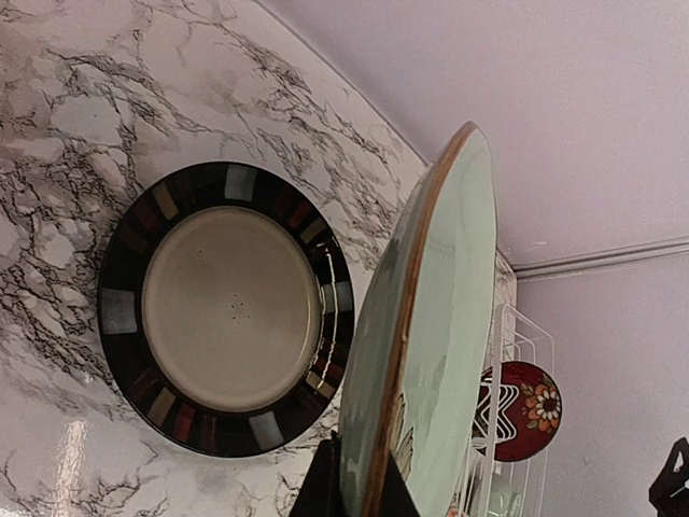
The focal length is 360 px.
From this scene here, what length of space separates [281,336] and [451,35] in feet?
1.26

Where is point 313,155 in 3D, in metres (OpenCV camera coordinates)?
(-0.040, -0.115, 0.369)

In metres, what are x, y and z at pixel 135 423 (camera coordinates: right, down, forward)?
(-0.147, 0.108, 0.201)

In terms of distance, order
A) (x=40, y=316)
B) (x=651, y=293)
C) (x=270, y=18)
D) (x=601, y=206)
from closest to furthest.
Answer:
(x=40, y=316) → (x=270, y=18) → (x=601, y=206) → (x=651, y=293)

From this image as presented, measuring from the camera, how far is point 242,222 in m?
0.28

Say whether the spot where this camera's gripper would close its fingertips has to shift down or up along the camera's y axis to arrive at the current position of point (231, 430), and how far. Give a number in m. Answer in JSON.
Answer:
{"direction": "down", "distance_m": 0.065}

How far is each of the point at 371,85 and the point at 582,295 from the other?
0.66 meters

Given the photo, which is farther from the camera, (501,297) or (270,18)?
(501,297)

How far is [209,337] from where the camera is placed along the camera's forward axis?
0.25m

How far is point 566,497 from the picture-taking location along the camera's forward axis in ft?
1.83

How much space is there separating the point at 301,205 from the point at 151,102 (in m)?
0.16

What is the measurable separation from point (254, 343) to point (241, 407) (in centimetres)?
5.2

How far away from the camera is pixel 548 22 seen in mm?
310

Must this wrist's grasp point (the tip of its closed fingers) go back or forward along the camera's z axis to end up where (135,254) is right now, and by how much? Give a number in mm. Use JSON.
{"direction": "forward", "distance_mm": 111}

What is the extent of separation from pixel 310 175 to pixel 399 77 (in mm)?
205

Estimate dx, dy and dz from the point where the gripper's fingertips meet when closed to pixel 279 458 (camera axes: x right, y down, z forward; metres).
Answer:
(-0.064, 0.114, 0.188)

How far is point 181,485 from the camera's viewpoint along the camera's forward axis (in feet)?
0.70

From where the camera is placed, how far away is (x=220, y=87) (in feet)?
0.95

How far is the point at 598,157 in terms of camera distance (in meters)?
0.47

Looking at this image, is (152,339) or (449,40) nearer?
(152,339)

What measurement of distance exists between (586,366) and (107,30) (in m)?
0.94

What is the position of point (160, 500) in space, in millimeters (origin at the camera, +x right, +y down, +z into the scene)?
(-137, 168, 199)

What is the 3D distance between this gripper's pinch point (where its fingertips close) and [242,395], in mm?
189

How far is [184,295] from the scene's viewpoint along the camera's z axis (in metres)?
0.24

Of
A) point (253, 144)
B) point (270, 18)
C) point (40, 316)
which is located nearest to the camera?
point (40, 316)

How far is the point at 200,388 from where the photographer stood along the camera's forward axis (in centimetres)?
23.1
